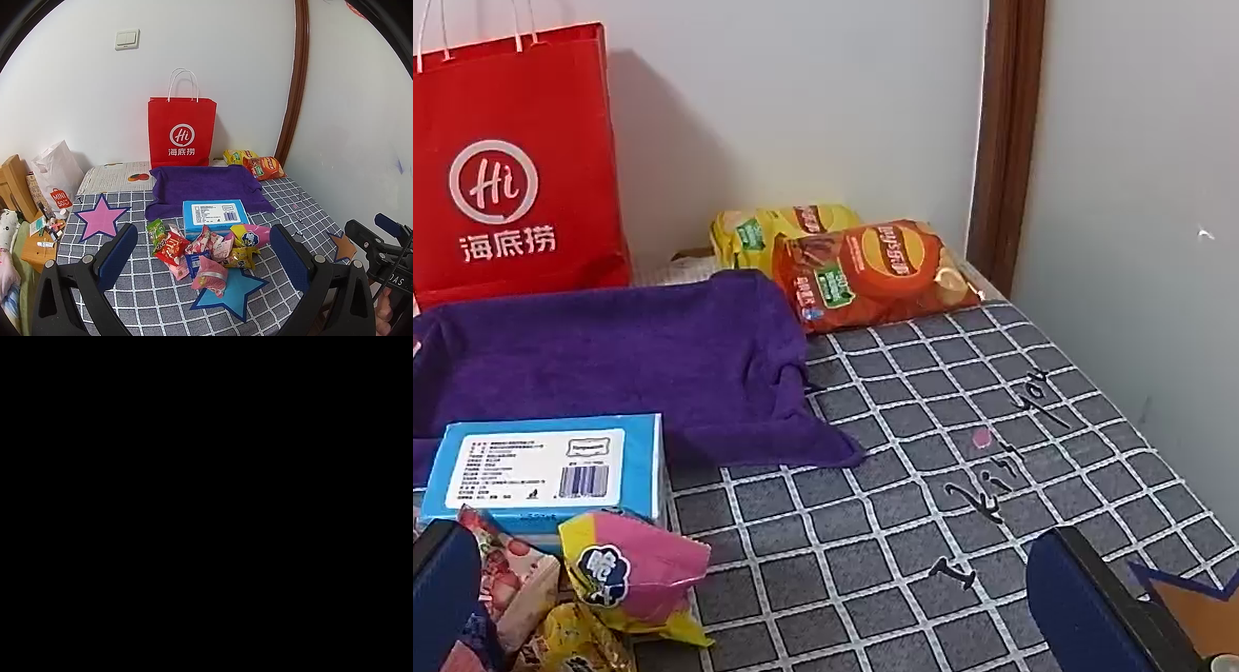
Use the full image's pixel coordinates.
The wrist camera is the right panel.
Input: Of pixel (430, 655) and pixel (629, 669), which has the smaller depth?
Output: pixel (430, 655)
Input: Figure out whether pixel (1039, 158) or pixel (440, 639) is nearer the camera.
Output: pixel (440, 639)
Input: How far back from the lens is pixel (848, 389)? Report lengths in inches. Just the number.
Output: 21.2
Input: depth of pixel (462, 54)
Report lengths in inches. Just the number.
Output: 20.5
Input: Depth reading at pixel (488, 279)? Report lengths in inches. Just the number.
Output: 22.4
Input: If you stretched a string from pixel (462, 54) straight to pixel (848, 389), how long would it be? Report lengths in inches. Just the number.
Output: 19.3
